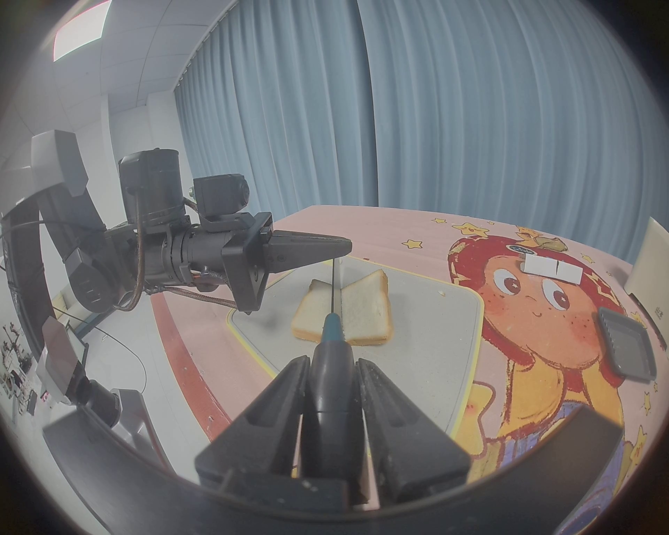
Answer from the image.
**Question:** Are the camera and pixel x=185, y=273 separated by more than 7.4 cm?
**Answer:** Yes

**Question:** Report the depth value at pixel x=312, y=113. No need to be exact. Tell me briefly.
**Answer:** Pixel x=312, y=113 is at a depth of 94 cm.

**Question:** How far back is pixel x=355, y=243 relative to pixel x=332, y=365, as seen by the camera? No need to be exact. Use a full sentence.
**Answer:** Along the viewing axis, pixel x=355, y=243 lies beyond pixel x=332, y=365 by 26 cm.

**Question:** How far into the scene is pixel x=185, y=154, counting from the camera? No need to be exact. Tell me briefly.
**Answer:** The picture puts pixel x=185, y=154 at a depth of 211 cm.

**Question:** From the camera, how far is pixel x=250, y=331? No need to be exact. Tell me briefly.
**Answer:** The distance from the camera to pixel x=250, y=331 is 18 cm.

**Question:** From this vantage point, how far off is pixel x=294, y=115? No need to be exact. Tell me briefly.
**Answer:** The camera's distance to pixel x=294, y=115 comes out to 103 cm.

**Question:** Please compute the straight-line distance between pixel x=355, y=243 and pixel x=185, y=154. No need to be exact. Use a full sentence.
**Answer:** In the real scene, pixel x=355, y=243 and pixel x=185, y=154 are separated by 351 cm, point to point.

